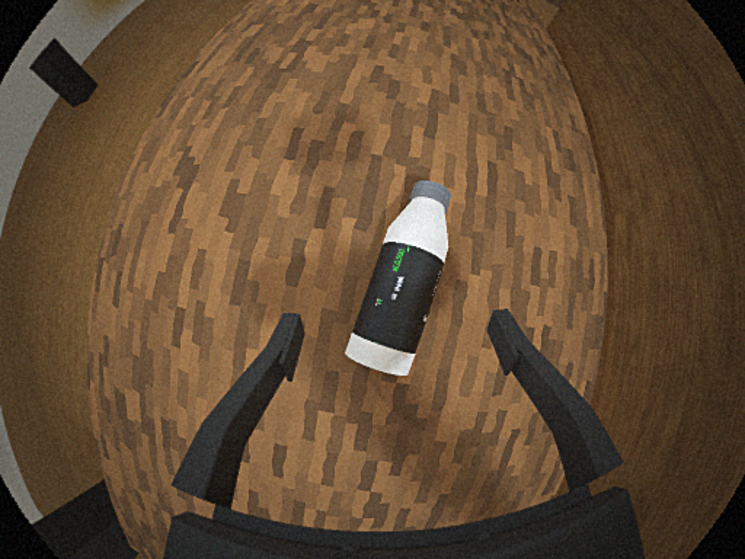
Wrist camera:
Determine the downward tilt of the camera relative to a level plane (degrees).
82°
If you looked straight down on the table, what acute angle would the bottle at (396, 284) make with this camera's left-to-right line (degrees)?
71°
